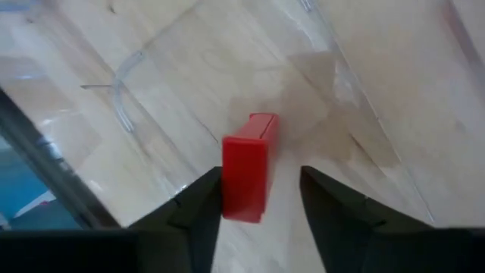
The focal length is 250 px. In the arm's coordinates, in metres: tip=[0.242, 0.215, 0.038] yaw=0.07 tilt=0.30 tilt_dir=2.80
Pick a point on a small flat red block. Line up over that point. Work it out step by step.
Small flat red block: at (248, 166)
Spot straight below the gripper: (265, 176)
Gap right in the picture ≈ -0.004 m
Gap up in the picture ≈ 0.011 m
Picture right, in the arm's axes = (cos(yaw), sin(yaw)) = (cos(0.07), sin(0.07)) = (0.998, 0.070)
Picture up, in the arm's axes = (-sin(yaw), cos(yaw)) = (-0.070, 0.998)
Move = gap right × picture right + gap up × picture up = -0.004 × (0.998, 0.070) + 0.011 × (-0.070, 0.998) = (-0.005, 0.011) m
Target = tip + move = (0.242, 0.215) + (-0.005, 0.011) = (0.237, 0.226) m
Length of the move = √((-0.005)² + 0.011²) = 0.012 m
Lined up to begin with (within 0.02 m)? 0.012 < 0.02, so yes
